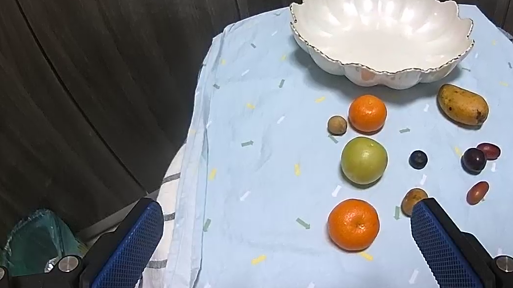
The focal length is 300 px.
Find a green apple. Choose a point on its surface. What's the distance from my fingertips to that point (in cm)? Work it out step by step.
Where the fingertips would meet: pixel (286, 193), depth: about 13.1 cm
Green apple: pixel (363, 160), depth: about 28.0 cm
Ahead = object depth - fingertip depth = 28.0 - 13.1 = 14.9 cm
Right of the fingertips: about 7.3 cm
Down from the fingertips: about 0.9 cm
Total distance = sqrt(ahead^2 + right^2 + down^2) = sqrt(14.9^2 + 7.3^2 + 0.9^2) = 16.6 cm
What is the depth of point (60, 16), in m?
0.395
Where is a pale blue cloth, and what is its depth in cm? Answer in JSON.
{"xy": [251, 272], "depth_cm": 24.9}
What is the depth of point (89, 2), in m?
0.417
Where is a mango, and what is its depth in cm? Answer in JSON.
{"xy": [462, 104], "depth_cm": 32.4}
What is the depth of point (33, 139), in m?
0.468
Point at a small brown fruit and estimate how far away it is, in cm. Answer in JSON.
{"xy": [337, 124], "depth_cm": 34.5}
